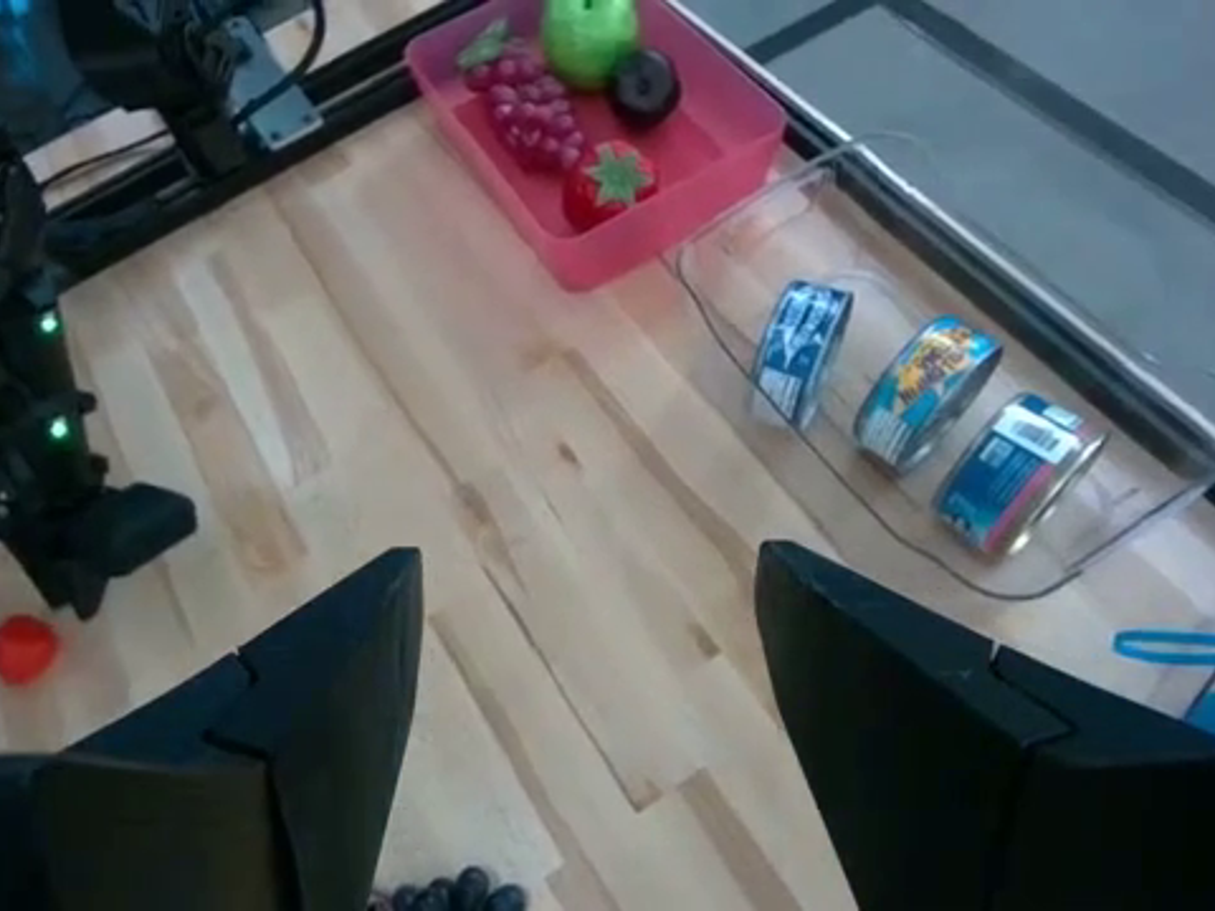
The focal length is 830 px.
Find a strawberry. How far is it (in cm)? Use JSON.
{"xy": [608, 180], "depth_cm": 55.4}
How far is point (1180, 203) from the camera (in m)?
1.532
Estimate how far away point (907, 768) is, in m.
0.075
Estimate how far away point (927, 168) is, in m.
1.659
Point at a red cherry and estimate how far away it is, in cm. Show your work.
Pixel: (24, 651)
Edges: (24, 613), (24, 684)
Span in pixels = 684 − 613 = 71 px
True span ≈ 4.3 cm
Depth = focal length × true span ÷ span in pixels = 830 × 4.3 ÷ 71 = 50.3 cm
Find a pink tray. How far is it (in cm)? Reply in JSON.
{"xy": [699, 125], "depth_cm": 63.6}
